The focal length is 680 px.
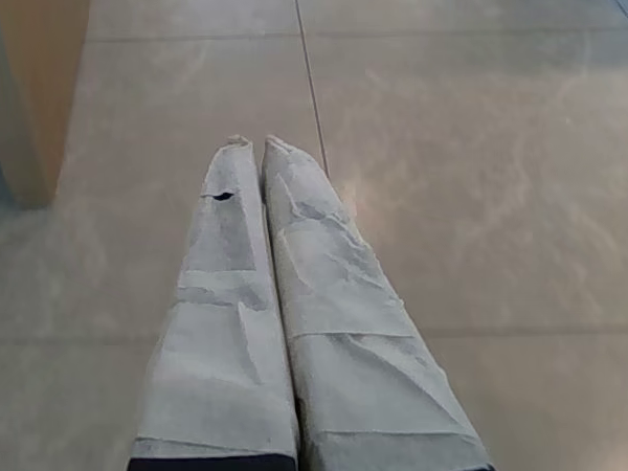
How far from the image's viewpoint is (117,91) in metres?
1.068

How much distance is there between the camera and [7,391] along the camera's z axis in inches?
28.86

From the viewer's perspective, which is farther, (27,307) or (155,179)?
(155,179)

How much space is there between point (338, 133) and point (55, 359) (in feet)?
1.747

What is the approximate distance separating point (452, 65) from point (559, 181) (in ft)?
0.924

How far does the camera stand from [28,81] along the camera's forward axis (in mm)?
769

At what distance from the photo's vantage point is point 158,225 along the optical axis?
905mm

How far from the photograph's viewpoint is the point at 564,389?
2.693ft

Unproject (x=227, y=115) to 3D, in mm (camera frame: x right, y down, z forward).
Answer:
(-136, -187, 1055)

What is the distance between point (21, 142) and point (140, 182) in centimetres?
19.6

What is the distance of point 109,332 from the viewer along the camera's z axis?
0.795 meters

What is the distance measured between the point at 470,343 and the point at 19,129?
1.941 feet

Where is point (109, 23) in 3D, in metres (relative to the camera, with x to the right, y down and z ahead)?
(-0.370, -0.384, 1.183)

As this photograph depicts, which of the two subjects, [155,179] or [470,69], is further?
[470,69]

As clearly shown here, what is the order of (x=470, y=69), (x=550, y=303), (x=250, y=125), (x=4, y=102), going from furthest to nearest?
(x=470, y=69) > (x=250, y=125) > (x=550, y=303) > (x=4, y=102)

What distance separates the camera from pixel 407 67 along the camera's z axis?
1.169 m

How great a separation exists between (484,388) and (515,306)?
0.412ft

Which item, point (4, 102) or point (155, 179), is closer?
point (4, 102)

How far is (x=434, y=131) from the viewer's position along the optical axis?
1.075 metres

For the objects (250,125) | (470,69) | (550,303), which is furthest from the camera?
(470,69)

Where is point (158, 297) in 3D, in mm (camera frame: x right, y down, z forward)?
(-192, 77, 828)

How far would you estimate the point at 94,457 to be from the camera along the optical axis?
70.2cm

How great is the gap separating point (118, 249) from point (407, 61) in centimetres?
60.2
